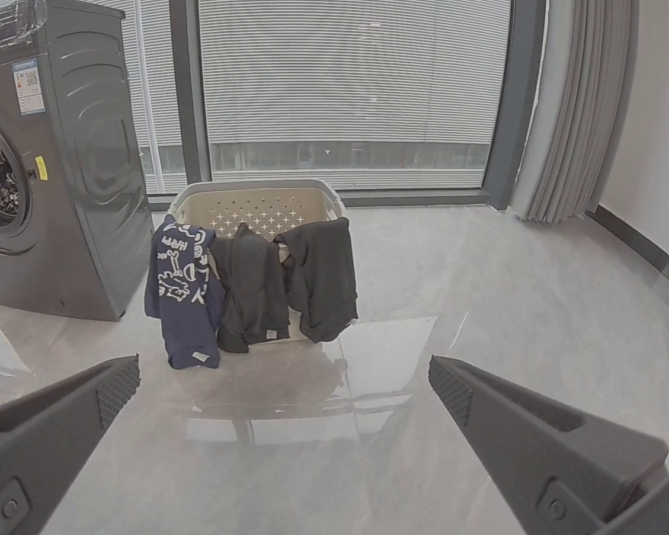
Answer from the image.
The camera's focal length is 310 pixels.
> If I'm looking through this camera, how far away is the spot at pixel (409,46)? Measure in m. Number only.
1.118
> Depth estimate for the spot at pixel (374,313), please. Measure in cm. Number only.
91.5
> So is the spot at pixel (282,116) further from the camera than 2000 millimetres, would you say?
no
